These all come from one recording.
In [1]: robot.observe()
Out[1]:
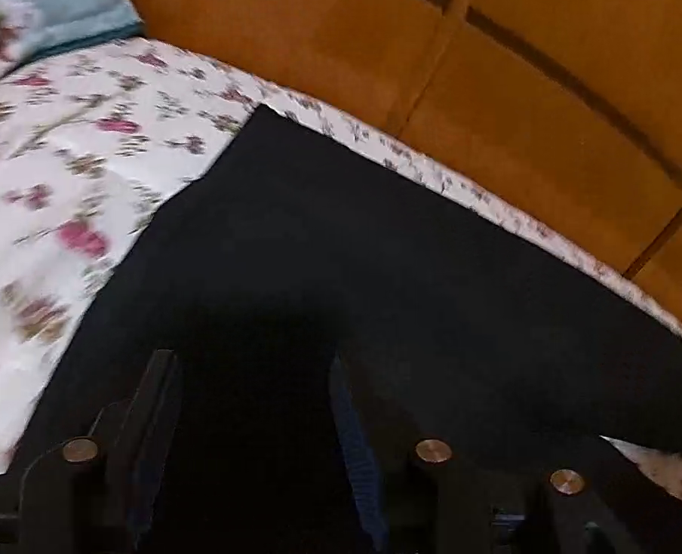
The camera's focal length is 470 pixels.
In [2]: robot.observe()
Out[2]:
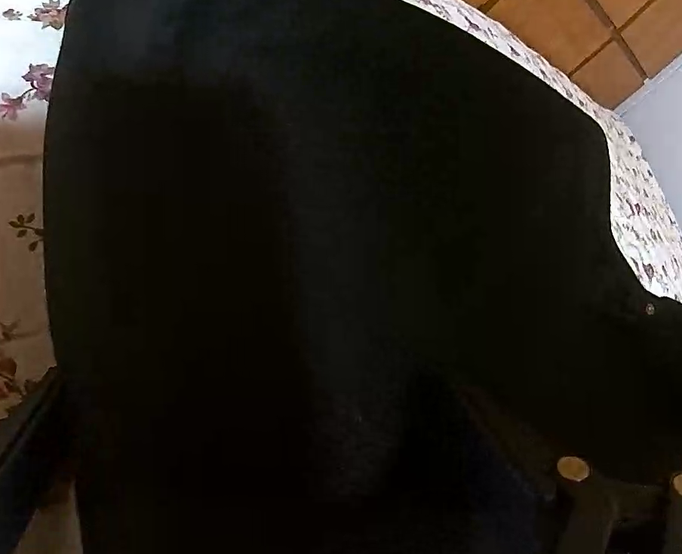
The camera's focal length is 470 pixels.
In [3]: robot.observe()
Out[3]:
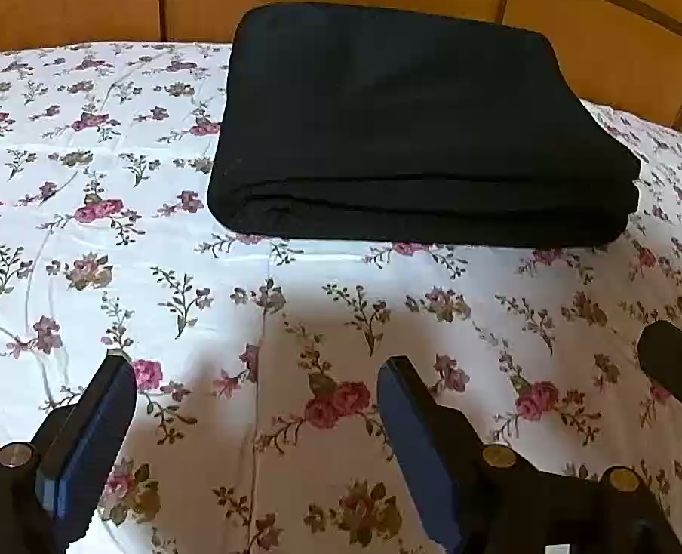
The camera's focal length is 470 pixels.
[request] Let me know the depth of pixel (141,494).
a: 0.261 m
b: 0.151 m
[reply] b
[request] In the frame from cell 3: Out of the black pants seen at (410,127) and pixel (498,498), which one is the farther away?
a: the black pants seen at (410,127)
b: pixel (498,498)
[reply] a
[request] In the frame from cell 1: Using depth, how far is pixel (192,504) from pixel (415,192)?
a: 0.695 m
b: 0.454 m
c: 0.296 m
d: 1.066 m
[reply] c
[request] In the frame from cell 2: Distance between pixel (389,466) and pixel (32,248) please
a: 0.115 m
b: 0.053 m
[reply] a
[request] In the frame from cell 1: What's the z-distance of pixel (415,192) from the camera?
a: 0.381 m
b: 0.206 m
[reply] a
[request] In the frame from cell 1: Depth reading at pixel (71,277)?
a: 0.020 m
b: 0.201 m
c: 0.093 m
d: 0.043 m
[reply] b
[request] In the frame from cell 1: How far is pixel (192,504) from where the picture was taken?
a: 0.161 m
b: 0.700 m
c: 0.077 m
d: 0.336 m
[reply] a
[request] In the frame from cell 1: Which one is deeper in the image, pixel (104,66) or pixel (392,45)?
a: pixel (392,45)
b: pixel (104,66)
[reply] a
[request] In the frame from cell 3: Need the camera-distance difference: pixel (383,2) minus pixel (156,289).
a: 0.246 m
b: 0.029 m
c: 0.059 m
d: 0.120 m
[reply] a
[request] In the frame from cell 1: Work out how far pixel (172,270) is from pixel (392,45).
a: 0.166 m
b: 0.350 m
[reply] b
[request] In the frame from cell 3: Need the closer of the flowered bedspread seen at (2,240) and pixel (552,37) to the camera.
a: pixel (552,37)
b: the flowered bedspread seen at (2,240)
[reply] b
